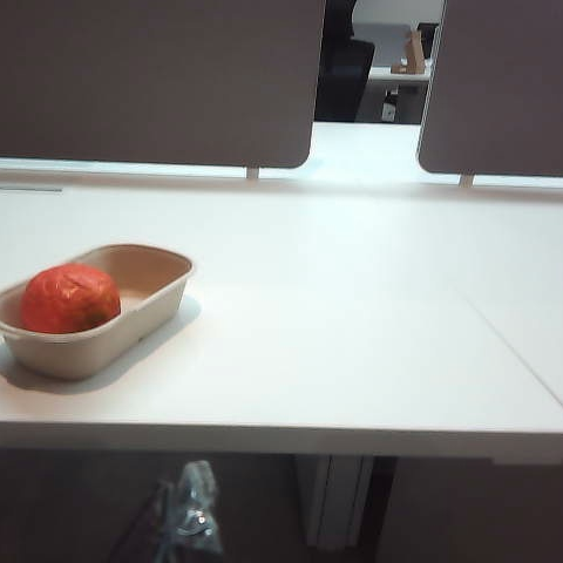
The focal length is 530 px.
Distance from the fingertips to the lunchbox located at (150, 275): 43.6 centimeters.
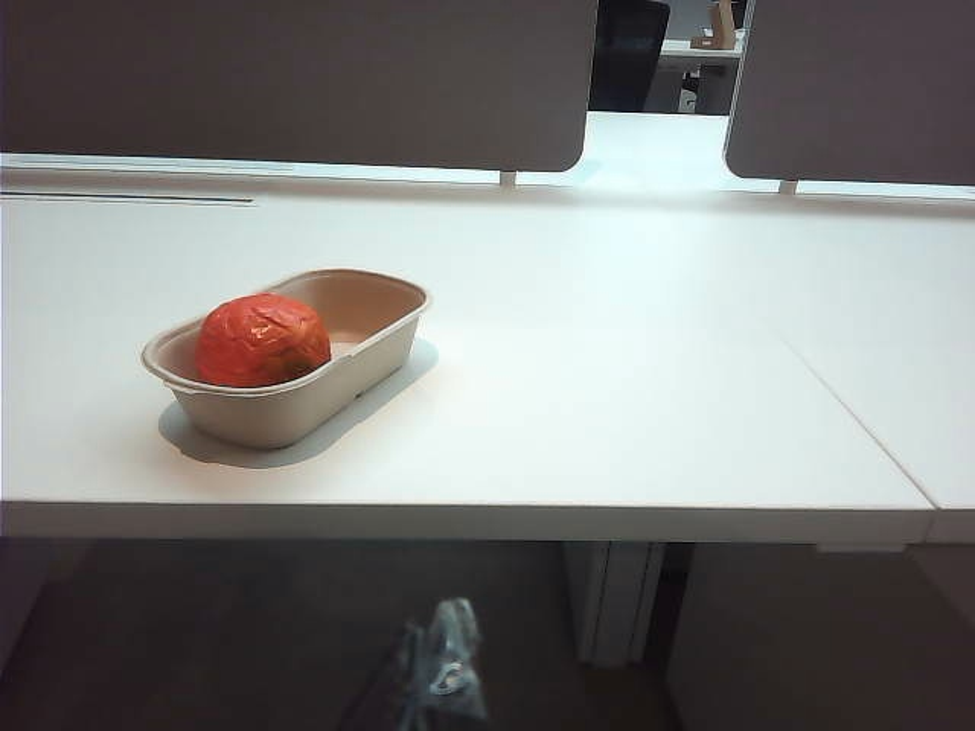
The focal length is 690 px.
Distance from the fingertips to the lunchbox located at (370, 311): 43.2 centimeters.
